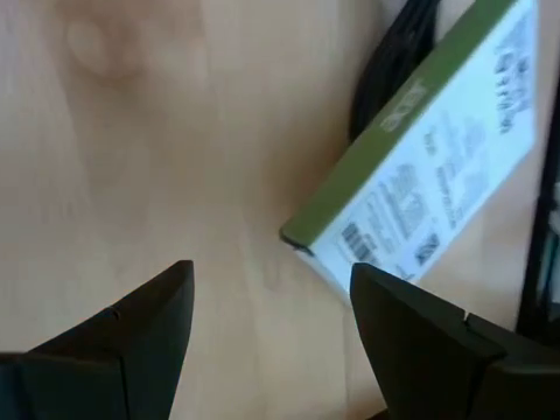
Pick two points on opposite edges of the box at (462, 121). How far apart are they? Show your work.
Physical size: about 10.9 cm
Edges: (327, 280), (536, 35)
Apparent size = sqrt((536 - 327)^2 + (280 - 35)^2) = 322 px
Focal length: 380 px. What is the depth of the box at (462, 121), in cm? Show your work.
Distance from the camera = focal length * physical size / apparent size = 380 * 10.9 / 322 = 12.9 cm
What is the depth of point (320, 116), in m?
0.14
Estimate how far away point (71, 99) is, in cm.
10.8
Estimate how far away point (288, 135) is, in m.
0.14
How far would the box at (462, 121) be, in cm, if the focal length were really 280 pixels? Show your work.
Distance from the camera = focal length * physical size / apparent size = 280 * 10.9 / 322 = 9.5 cm
